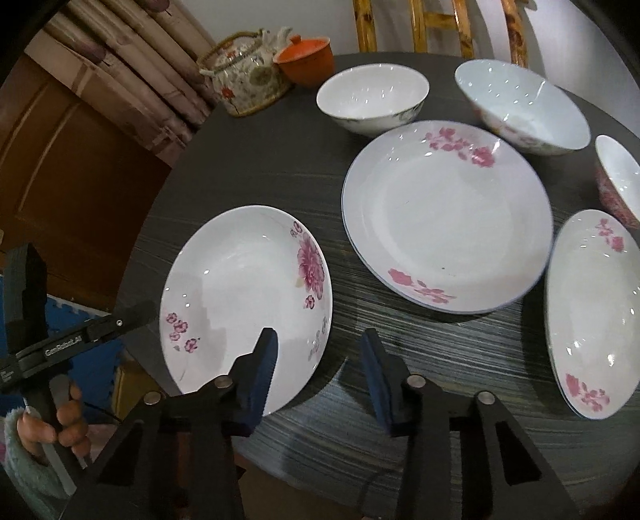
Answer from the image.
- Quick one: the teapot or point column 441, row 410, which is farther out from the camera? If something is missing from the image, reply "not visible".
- the teapot
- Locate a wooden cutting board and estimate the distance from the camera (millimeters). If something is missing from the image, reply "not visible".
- not visible
